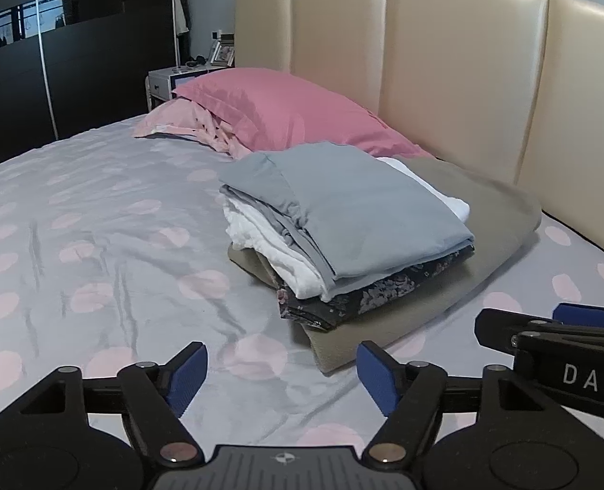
Input: Give the depth of the spot at pixel 119,356 relative to the camera. Reply in plain English.
Output: Its depth is about 0.377 m.
Input: Give the depth of the spot at pixel 477,171 relative to the camera. Reply in plain English.
Output: Its depth is about 0.848 m.
Input: Give the depth of the spot at pixel 75,298 relative to the camera. Reply in plain English.
Output: Its depth is about 0.453 m.
